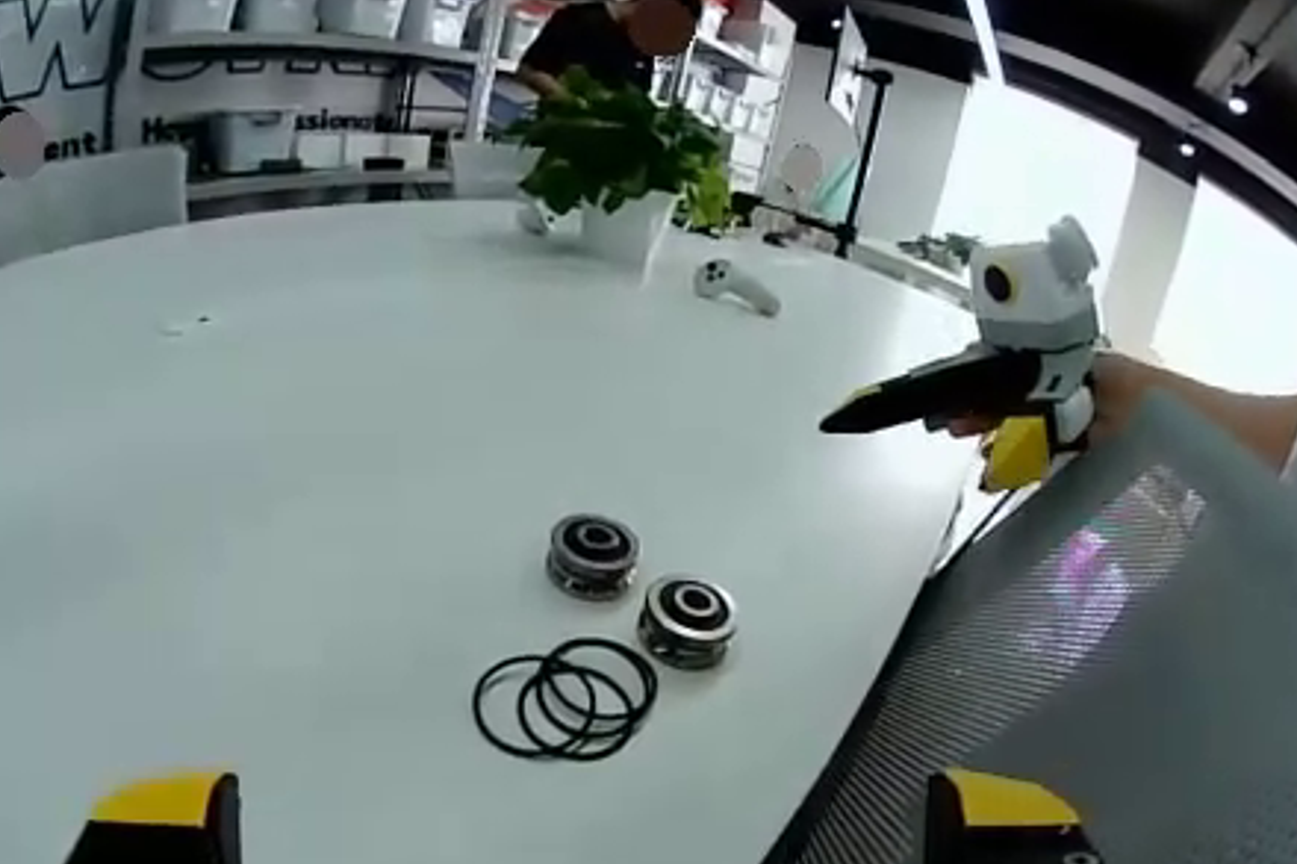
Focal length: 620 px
Q1. Moving the potted plant so it sits at the wheels: farther from the camera, or closer to the camera?
A1. closer

Q2. To put the wheels at the potted plant, which way in the frame must it move? Answer with up or down.
A2. up

Q3. Is one of the wheels under 3 cm wide? Yes or no?
A3. No.

